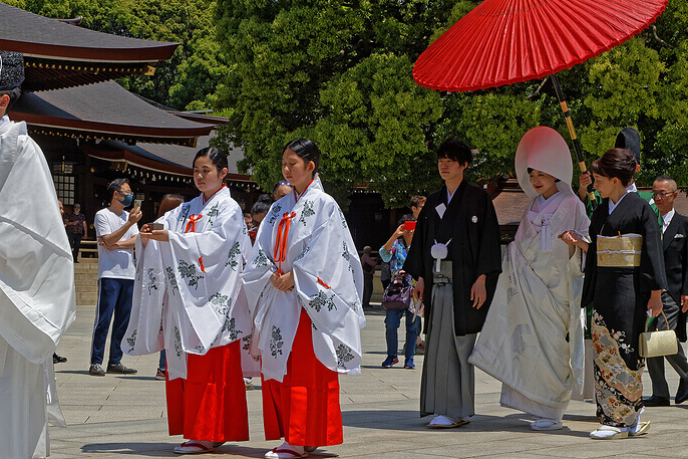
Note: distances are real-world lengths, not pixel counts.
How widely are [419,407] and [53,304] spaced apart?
11.7 ft

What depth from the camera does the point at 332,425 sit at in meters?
5.31

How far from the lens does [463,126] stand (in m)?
19.2

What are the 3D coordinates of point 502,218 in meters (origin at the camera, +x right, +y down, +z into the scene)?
(4.76, -0.33, 29.02)

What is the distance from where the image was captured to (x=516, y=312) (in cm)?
673

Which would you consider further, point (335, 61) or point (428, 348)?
point (335, 61)

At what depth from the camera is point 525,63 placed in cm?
604

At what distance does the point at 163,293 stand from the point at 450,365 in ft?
6.77

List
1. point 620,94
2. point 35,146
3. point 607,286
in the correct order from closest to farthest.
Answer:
point 35,146 < point 607,286 < point 620,94

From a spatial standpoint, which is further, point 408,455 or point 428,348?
point 428,348

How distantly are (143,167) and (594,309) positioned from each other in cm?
1994

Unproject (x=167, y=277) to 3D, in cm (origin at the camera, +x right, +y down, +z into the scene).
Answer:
(-102, 28, 558)

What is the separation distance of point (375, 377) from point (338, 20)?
497 inches

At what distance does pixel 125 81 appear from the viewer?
4377 centimetres

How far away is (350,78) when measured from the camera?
805 inches

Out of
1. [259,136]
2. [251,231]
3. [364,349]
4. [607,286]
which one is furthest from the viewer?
[259,136]

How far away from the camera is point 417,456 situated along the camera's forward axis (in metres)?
5.32

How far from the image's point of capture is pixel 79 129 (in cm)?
2147

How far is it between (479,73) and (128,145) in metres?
21.1

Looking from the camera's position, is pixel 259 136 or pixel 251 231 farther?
pixel 259 136

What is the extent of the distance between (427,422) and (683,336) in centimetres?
329

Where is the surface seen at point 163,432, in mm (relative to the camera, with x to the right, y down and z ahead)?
(-1170, 1316, 6279)

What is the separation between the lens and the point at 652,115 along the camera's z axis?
724 inches
